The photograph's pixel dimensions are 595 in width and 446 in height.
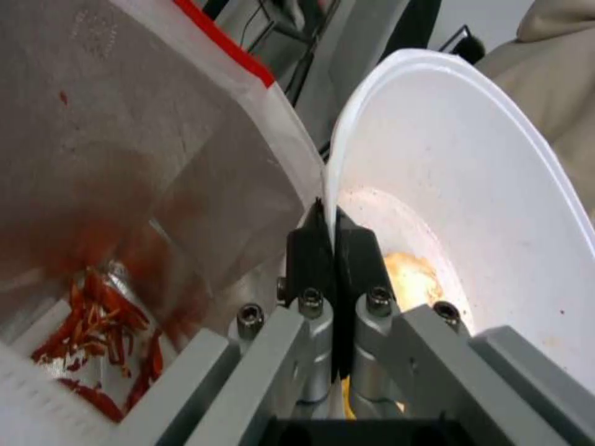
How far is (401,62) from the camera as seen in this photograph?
0.154 m

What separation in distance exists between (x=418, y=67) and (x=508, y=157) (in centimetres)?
7.9

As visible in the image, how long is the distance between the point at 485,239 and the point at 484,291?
0.030m

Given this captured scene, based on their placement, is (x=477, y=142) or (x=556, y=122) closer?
(x=477, y=142)

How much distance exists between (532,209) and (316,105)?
236.4 centimetres

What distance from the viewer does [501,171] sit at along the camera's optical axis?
19.1 centimetres

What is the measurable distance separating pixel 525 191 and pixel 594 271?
5.3 centimetres

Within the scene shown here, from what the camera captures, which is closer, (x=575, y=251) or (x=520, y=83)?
(x=575, y=251)

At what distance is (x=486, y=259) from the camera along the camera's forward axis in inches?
8.35

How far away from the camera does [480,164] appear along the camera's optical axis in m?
0.193

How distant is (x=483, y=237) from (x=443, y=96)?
0.281 ft

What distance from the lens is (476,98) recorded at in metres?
0.176

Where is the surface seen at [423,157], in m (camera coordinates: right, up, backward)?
(0.082, 0.032, -0.197)

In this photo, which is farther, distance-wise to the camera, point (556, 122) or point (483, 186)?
point (556, 122)

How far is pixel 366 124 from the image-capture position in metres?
0.171

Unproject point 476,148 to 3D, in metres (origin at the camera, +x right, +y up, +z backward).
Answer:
(0.114, 0.035, -0.189)

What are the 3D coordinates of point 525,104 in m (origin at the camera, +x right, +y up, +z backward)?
(0.429, 0.165, -0.559)

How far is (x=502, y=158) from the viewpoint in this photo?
0.188 m

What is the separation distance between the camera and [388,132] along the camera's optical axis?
184 millimetres

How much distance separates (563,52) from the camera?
55.7 centimetres

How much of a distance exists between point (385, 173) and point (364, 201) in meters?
0.020
